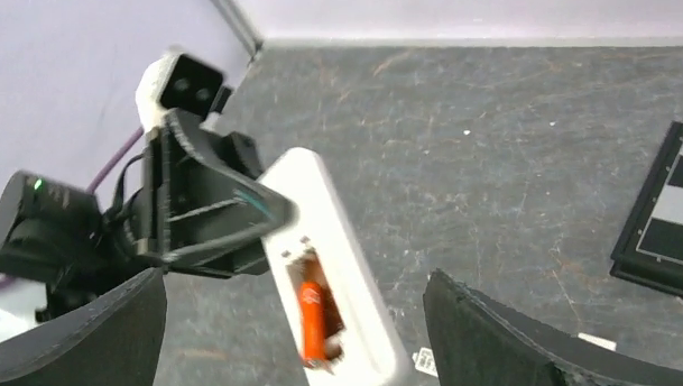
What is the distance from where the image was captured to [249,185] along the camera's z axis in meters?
0.259

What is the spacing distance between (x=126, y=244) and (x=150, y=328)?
225 millimetres

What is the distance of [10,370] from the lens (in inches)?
2.67

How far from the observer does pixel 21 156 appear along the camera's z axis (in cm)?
69.0

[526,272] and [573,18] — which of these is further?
[573,18]

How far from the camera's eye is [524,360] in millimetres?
85

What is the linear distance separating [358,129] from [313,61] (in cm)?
21.1

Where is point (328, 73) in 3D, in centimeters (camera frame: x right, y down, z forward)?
(-2.5, -19.8, 82.5)

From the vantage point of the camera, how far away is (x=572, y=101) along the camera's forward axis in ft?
1.976

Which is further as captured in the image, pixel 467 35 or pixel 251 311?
pixel 467 35

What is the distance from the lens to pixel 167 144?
0.293m

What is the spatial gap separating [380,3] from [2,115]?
586 millimetres

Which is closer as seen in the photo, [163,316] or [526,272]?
[163,316]

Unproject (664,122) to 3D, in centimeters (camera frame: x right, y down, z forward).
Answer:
(33.6, -7.2, 54.0)

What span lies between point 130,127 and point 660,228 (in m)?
0.764

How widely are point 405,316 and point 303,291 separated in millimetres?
325

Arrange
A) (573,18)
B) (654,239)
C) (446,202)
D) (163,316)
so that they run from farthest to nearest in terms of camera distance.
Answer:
(573,18)
(446,202)
(654,239)
(163,316)

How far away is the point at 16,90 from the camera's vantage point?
67.2cm

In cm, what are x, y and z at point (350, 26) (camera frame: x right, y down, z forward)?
(1.3, -28.2, 84.6)

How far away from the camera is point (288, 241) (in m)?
0.244

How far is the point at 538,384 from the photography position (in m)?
0.080

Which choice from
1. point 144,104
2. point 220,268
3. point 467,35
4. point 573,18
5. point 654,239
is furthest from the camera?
point 467,35

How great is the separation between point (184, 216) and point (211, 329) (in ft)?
1.317
